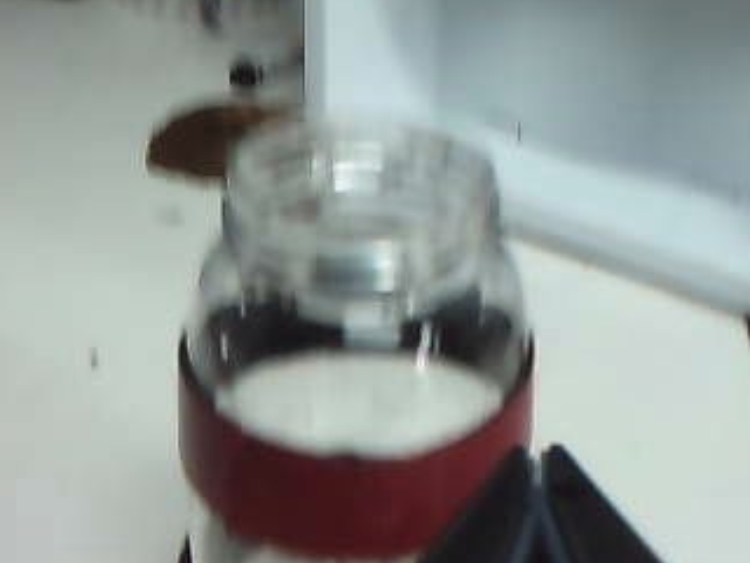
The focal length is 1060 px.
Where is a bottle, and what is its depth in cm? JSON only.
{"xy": [355, 350], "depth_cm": 16.8}
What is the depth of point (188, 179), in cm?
46.5
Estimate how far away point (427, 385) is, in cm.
17.0
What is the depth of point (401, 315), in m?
0.169
